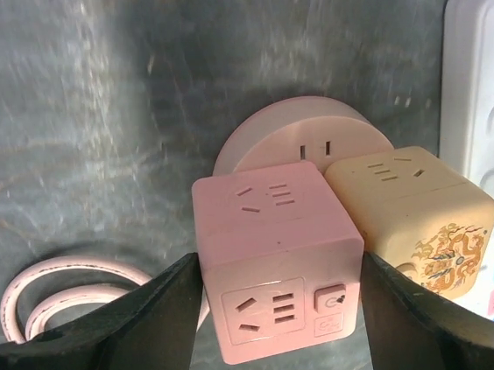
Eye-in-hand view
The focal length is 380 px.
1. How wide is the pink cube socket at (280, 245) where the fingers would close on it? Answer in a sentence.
It measures about 5.6 cm.
